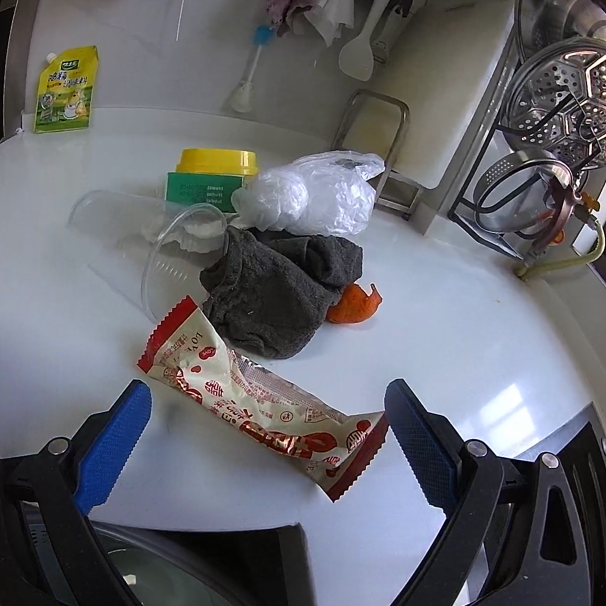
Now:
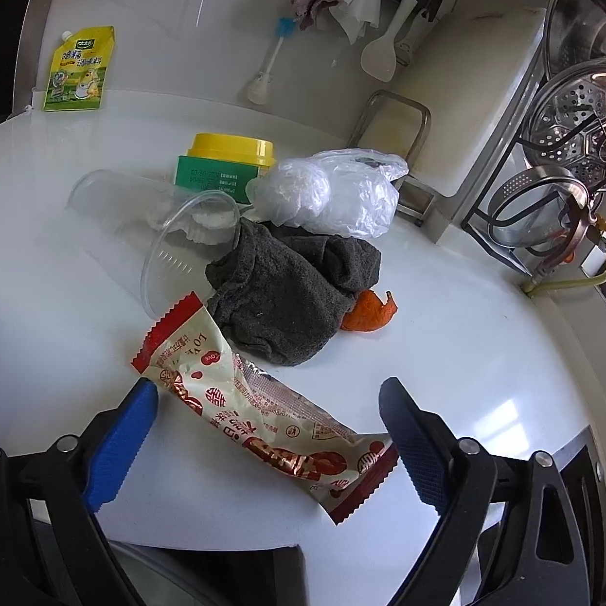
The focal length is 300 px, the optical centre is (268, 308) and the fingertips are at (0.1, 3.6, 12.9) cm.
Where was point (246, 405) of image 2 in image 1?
[243, 394]
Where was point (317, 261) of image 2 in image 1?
[300, 261]
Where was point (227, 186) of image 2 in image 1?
[214, 197]
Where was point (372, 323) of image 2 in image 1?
[358, 314]
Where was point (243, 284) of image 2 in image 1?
[233, 286]
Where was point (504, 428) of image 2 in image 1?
[508, 414]
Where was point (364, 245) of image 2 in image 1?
[343, 242]
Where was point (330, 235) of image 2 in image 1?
[312, 235]
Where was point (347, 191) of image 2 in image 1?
[324, 193]
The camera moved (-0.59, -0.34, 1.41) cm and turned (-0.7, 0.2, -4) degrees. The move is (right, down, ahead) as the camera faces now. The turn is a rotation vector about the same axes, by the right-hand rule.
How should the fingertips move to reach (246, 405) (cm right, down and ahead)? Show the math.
Match in image 1: (243, 394)
Lens distortion: small
Corrected for the turn = (243, 394) rotated by (0.7, -0.2, 4) degrees = (236, 388)
Parallax in y = 388 - 405 = -17 px
Pixels from centre = 388 - 308 = 80 px
Depth = (focal length * move down - pixels from centre * move ahead) / parallax = (300 * (-0.34) - 80 * 1.41) / (-17) = (-102 - 112.8) / (-17) = -214.8 / (-17) = 12.6 cm
Right of the camera = (x - centre x) * depth / focal length = (246 - 268) * 12.6 / 300 = -0.9 cm
Down from the camera = (y - centre y) * depth / focal length = (405 - 308) * 12.6 / 300 = 4.1 cm
From the fingertips = (right, down, depth) - fingertips = (-0.9, 4.1, 12.6) - (0.1, 3.6, 12.9) = (-1.0, 0.5, -0.3) cm
Would closing now pinch that exact spot? yes
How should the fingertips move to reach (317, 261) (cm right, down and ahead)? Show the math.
Match in image 1: (300, 261)
Lens distortion: small
Corrected for the turn = (300, 261) rotated by (0.7, -0.2, 4) degrees = (302, 260)
Parallax in x = 302 - 317 = -15 px
Pixels from centre = 302 - 268 = 34 px
Depth = (focal length * move right - pixels from centre * move ahead) / parallax = (300 * (-0.59) - 34 * 1.41) / (-15) = (-177 - 47.94) / (-15) = -224.94 / (-15) = 15.0 cm
Right of the camera = (x - centre x) * depth / focal length = (317 - 268) * 15.0 / 300 = 2.5 cm
Down from the camera = (y - centre y) * depth / focal length = (261 - 308) * 15.0 / 300 = -2.4 cm
From the fingertips = (right, down, depth) - fingertips = (2.5, -2.4, 15.0) - (0.1, 3.6, 12.9) = (2.4, -6.0, 2.1) cm
Would closing now pinch that exact spot? no
